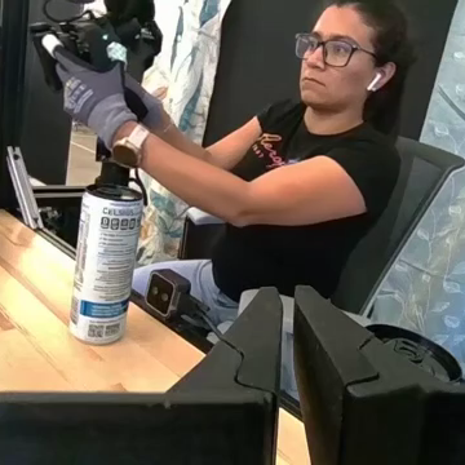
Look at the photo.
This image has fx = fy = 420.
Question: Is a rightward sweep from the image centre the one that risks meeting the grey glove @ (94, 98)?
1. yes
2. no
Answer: 2.

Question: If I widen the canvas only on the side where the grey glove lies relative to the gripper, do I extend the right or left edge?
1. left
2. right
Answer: 1.

